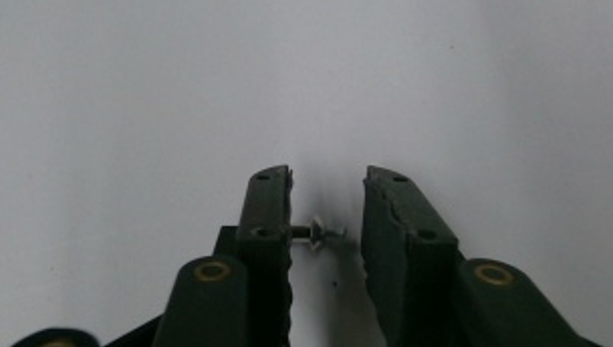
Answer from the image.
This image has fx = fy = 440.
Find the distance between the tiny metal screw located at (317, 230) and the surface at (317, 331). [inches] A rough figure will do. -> ~1 in.
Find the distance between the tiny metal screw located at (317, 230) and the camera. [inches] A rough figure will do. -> ~4 in.
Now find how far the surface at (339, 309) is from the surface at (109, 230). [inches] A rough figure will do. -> ~3 in.
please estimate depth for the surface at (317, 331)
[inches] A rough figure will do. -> ~4 in.
